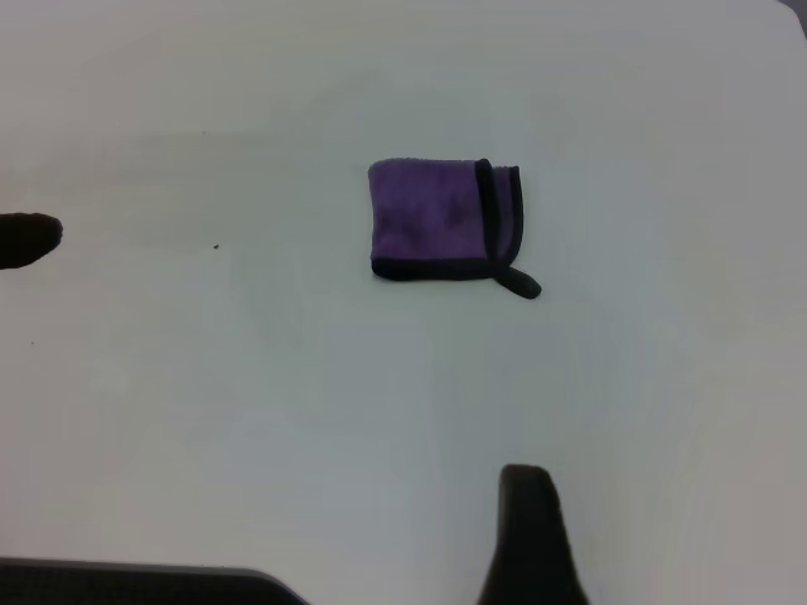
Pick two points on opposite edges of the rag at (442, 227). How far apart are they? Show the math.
True size ≈ 11.5 cm
Endpoints: (374, 227), (522, 229)
Apparent size = √((522 − 374)² + (229 − 227)²) = 148 px
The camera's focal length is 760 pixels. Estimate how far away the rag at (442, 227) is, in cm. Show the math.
Depth = focal length × true size ÷ apparent size = 760 × 11.5 ÷ 148 = 59.1 cm
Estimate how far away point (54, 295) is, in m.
0.57
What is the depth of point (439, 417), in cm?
51.4
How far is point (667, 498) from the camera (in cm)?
48.3
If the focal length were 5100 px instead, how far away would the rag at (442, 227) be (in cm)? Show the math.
Depth = focal length × true size ÷ apparent size = 5100 × 11.5 ÷ 148 = 396.3 cm
